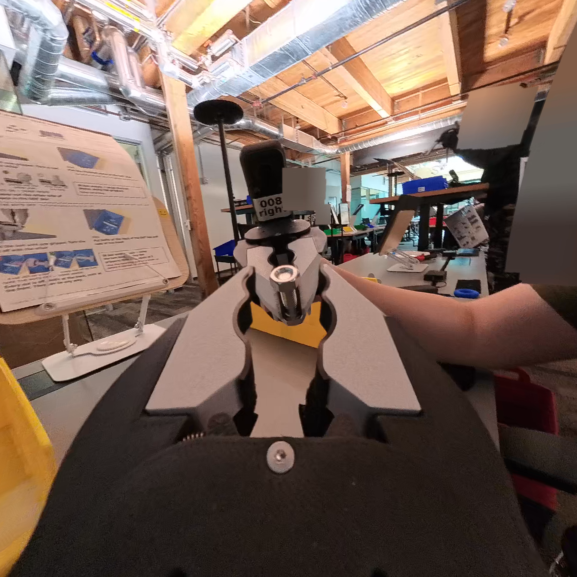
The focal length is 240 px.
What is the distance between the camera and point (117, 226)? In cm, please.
Depth: 50.9 cm.
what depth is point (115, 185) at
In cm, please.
Approximately 52.6 cm.
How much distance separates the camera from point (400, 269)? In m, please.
1.282 m from the camera.
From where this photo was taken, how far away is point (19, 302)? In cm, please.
About 37.5 cm.
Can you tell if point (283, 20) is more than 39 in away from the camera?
Yep.
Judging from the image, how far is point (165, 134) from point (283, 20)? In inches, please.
roughly 100.8 in
